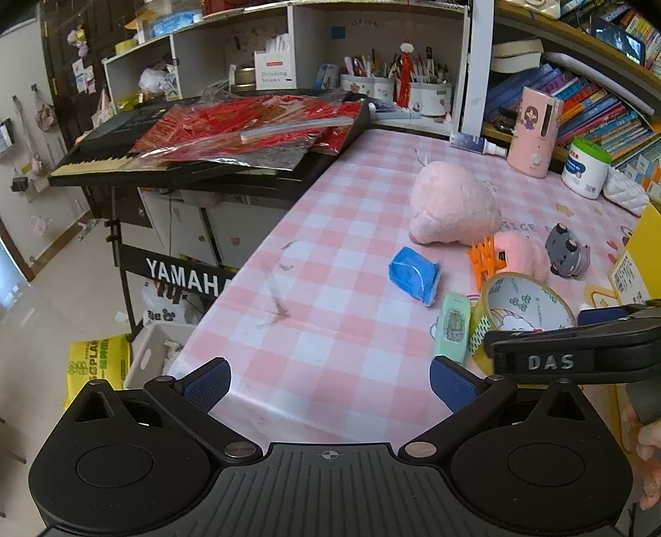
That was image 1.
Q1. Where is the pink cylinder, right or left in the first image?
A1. right

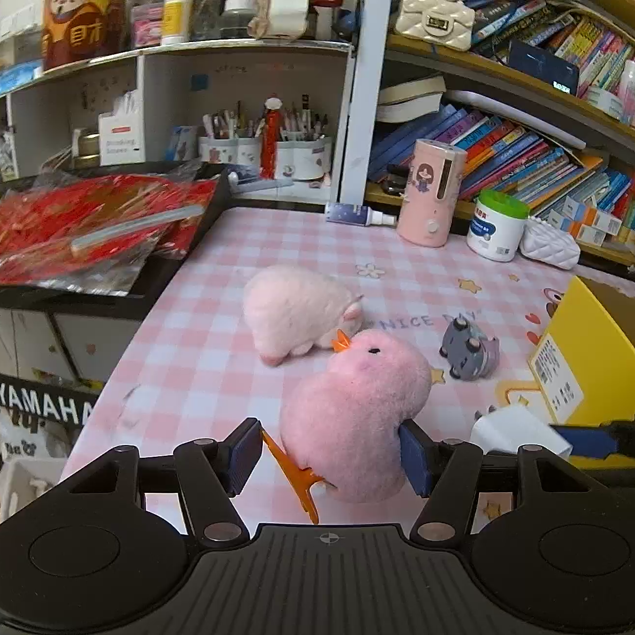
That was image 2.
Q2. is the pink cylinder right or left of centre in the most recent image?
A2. right

